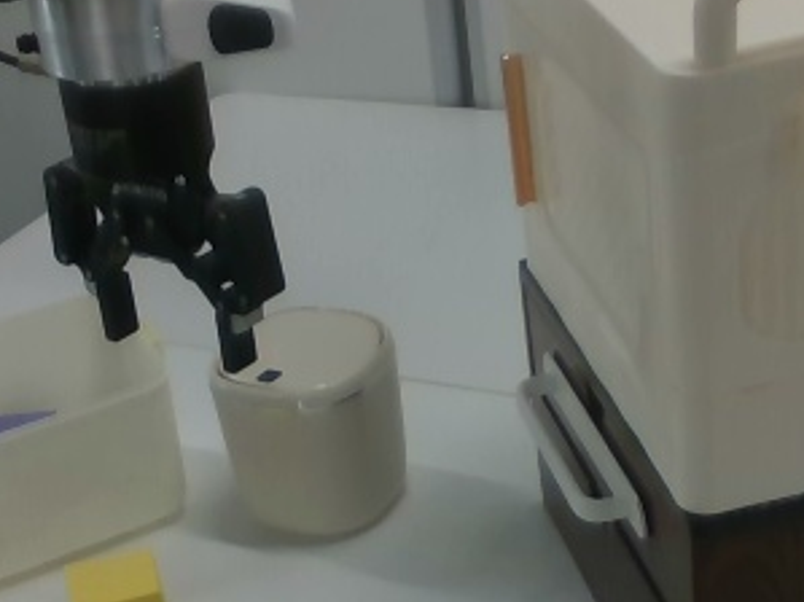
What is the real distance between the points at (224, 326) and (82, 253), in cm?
11.0
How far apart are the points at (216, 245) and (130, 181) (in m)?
0.067
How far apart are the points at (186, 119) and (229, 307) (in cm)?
10.0
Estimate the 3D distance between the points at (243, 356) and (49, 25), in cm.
19.8
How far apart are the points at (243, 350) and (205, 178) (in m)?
0.094
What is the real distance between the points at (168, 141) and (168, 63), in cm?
4.1
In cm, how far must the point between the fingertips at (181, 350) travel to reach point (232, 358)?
5.0
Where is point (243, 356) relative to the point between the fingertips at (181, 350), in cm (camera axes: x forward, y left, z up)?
-4.0, -3.9, -0.6
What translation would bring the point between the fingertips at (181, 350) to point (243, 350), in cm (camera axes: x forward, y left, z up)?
-4.2, -3.9, -0.3
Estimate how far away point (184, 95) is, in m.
0.830
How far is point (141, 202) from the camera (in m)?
0.872
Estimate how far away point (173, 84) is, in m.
0.830
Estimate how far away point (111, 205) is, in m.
0.875
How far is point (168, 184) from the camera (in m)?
0.852
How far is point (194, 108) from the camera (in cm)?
84.0
